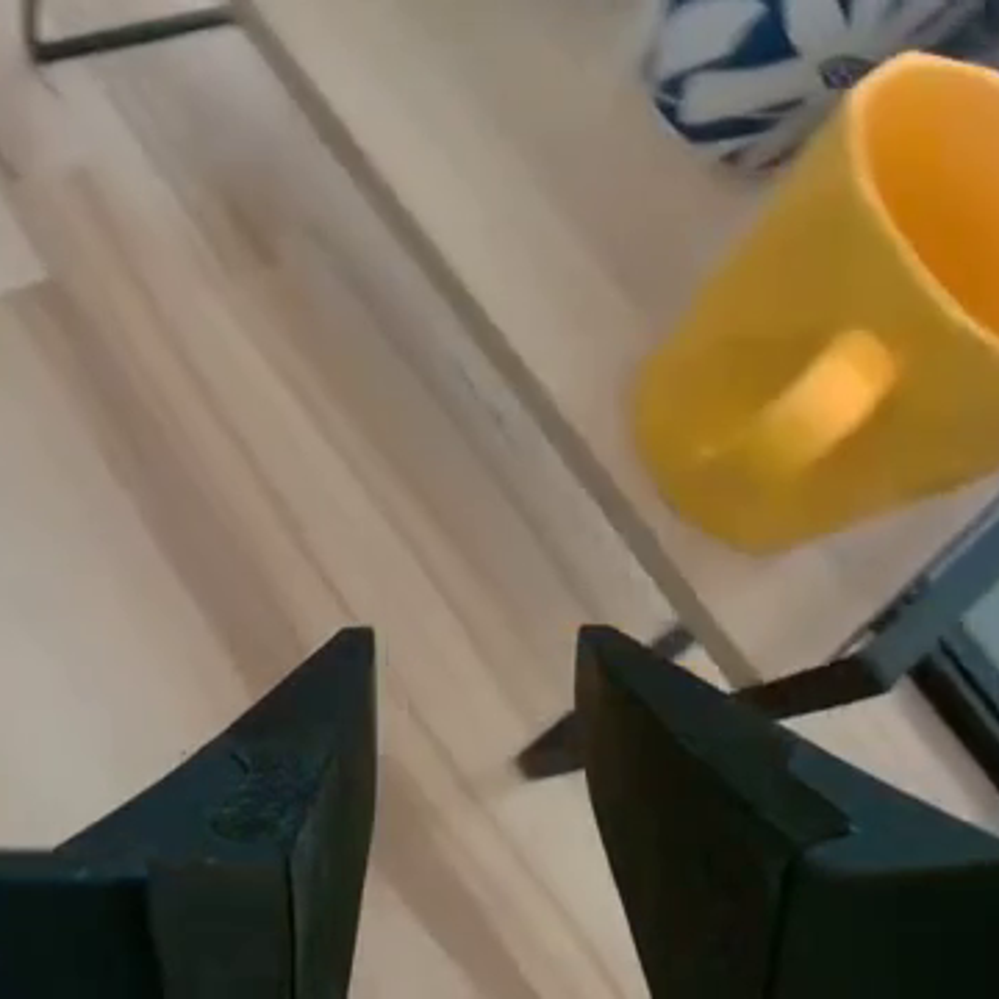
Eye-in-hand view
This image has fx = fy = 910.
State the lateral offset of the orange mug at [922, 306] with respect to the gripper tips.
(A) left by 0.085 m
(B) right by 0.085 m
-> B
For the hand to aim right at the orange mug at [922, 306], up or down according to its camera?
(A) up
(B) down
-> A
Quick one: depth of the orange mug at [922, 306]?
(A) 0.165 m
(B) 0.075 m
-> A
